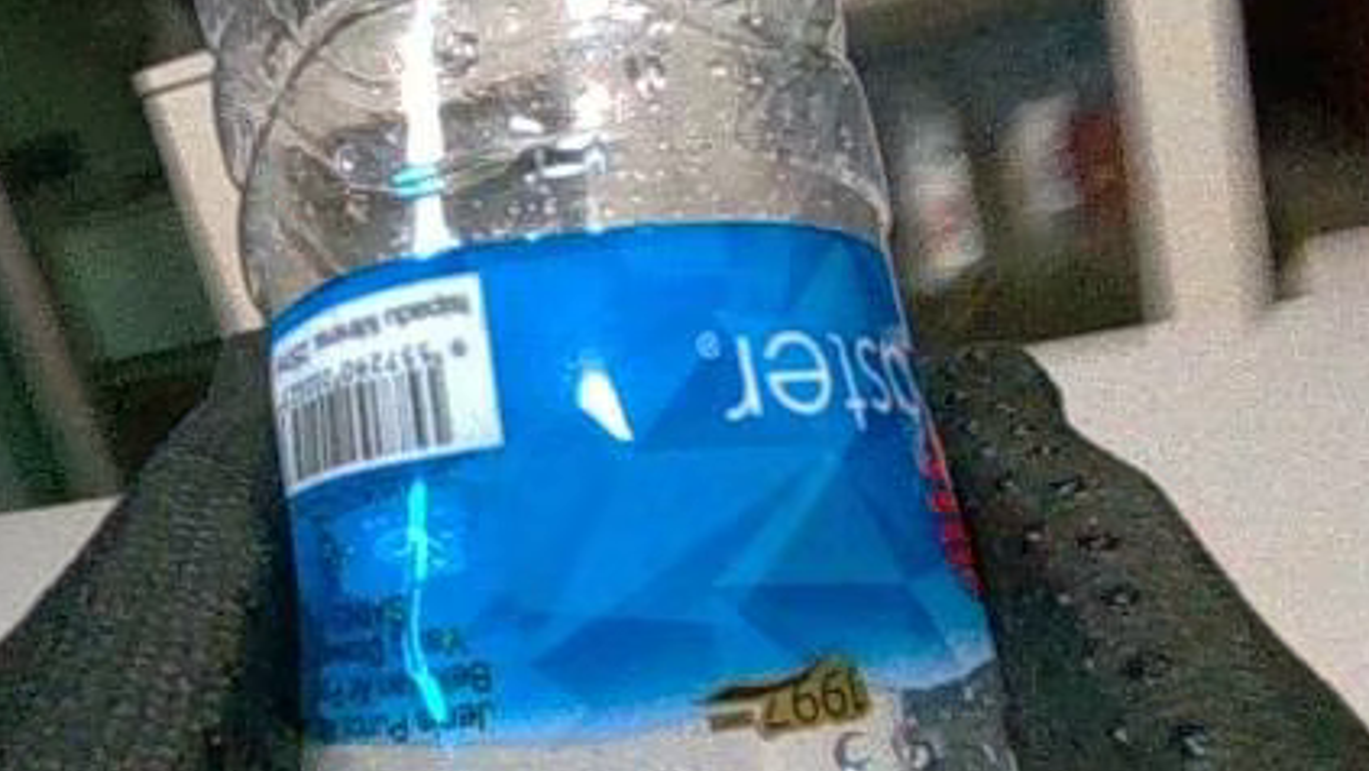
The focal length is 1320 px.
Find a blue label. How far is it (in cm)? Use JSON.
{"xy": [619, 481], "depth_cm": 6.8}
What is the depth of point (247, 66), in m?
0.086
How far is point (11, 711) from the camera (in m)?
0.061
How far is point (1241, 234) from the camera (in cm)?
80.9
